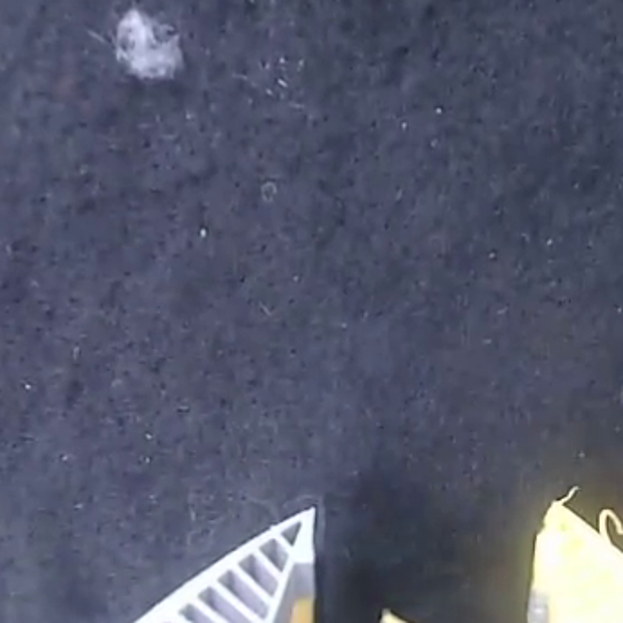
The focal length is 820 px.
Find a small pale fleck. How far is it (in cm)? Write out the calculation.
Position in the image: (148, 40)
Endpoints: (116, 33), (182, 66)
Size in pixels = sqrt((182 - 116)**2 + (66 - 33)**2) = 74 px
True size ~ 1.3 cm
Depth = focal length * true size / size in pixels = 820 * 1.3 / 74 = 14.4 cm
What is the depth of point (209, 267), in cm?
14.4
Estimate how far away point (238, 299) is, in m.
0.144
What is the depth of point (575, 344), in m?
0.143
